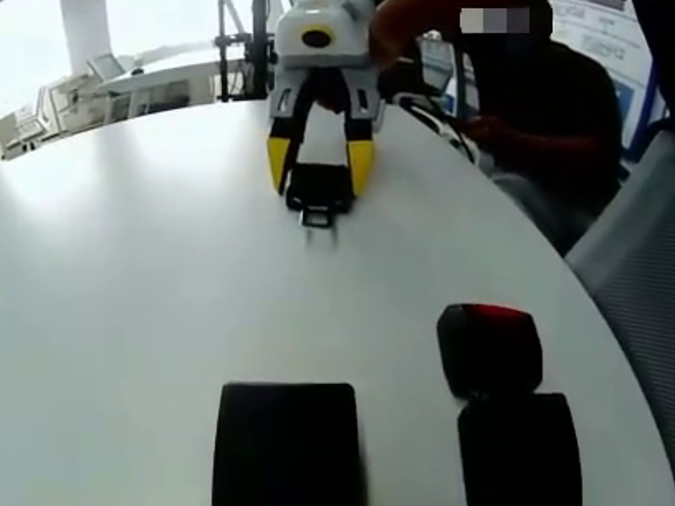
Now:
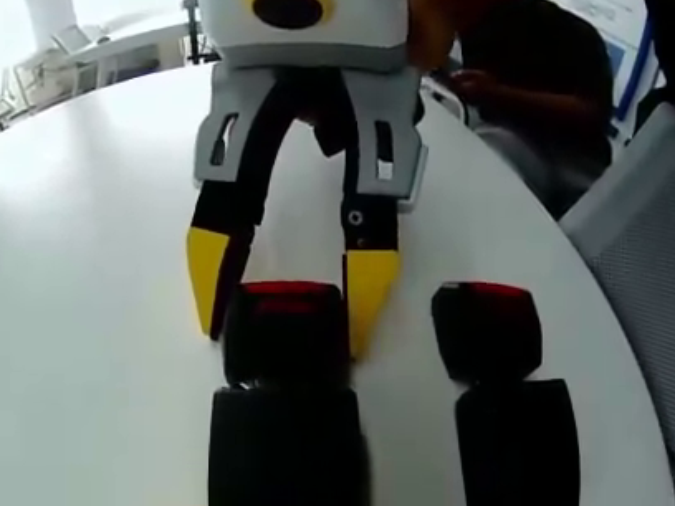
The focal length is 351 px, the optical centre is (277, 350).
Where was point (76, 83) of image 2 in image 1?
[109, 112]
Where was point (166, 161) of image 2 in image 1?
[190, 191]
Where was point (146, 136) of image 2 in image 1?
[173, 165]
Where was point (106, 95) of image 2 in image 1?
[138, 124]
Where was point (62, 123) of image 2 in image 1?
[93, 146]
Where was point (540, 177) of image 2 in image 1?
[551, 220]
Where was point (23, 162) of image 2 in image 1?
[54, 180]
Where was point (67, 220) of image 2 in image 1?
[94, 236]
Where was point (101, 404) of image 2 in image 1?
[113, 401]
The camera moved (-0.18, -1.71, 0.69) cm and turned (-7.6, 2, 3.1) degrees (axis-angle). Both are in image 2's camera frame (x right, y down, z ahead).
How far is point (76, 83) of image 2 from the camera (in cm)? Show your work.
In image 1: (109, 112)
Lens distortion: too large to triangulate
Depth ≈ 127.5 cm
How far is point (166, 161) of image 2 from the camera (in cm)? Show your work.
In image 1: (190, 191)
Lens distortion: too large to triangulate
Depth ≈ 25.6 cm
